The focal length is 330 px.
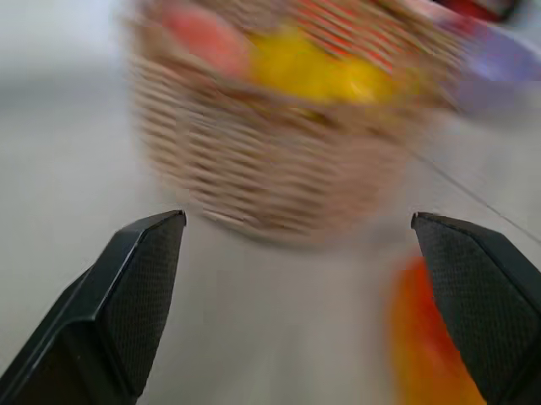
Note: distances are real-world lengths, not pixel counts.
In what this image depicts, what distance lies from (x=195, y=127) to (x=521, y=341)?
13.4 cm

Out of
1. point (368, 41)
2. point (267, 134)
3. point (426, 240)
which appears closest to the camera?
point (426, 240)

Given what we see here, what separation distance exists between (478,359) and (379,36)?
229 millimetres

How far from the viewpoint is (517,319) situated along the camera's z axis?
6.1 centimetres

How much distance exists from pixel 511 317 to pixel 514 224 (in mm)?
262

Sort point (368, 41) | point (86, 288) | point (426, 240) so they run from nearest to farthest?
point (86, 288)
point (426, 240)
point (368, 41)

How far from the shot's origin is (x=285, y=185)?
16.5cm

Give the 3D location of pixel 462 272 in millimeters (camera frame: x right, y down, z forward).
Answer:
(46, 16, 78)

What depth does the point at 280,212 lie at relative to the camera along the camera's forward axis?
181 mm

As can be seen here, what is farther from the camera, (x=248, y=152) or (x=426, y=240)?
(x=248, y=152)

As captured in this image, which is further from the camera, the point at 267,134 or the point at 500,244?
the point at 267,134

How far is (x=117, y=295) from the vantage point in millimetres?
61

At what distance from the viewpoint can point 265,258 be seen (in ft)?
0.655

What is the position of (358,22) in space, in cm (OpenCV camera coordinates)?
(6.8, -13.2, 24.2)

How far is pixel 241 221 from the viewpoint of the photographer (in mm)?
186

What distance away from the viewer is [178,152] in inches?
6.53

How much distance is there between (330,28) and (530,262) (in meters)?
0.234

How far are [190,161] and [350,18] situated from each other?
0.171 m

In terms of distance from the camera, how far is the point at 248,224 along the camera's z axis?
0.612ft

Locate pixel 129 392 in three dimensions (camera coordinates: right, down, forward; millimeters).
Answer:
(-27, 38, 66)

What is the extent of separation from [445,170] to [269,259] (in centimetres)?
20.2

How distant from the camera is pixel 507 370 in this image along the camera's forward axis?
2.48 inches

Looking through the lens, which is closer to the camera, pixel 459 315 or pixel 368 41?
pixel 459 315
